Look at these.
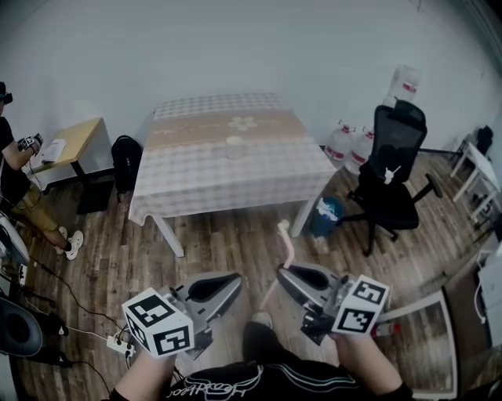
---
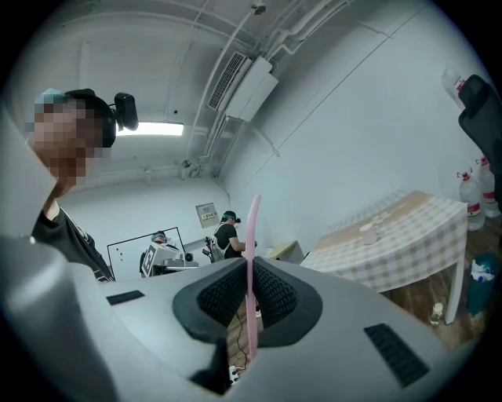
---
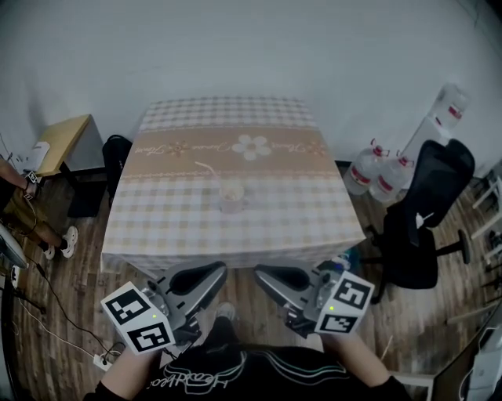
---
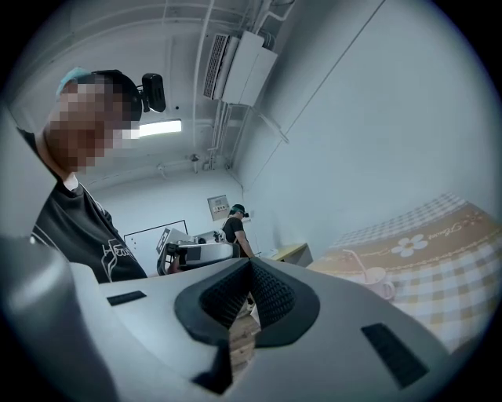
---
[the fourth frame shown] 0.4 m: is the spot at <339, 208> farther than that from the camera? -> yes
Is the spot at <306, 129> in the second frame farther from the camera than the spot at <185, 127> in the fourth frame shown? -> no
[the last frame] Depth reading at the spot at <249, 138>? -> 2.22 m
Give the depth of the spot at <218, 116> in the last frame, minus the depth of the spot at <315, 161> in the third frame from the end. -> 0.38 m
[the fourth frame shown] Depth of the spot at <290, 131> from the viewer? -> 1.37 m
